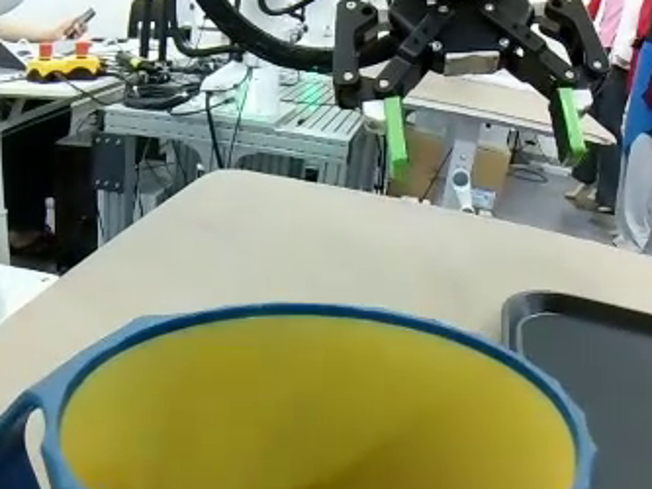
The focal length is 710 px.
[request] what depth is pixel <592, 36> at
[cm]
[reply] 36.8 cm
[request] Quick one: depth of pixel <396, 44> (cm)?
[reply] 38.8 cm
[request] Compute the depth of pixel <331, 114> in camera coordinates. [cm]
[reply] 183.8 cm
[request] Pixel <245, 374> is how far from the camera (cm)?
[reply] 12.2 cm
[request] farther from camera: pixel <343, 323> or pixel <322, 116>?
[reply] pixel <322, 116>
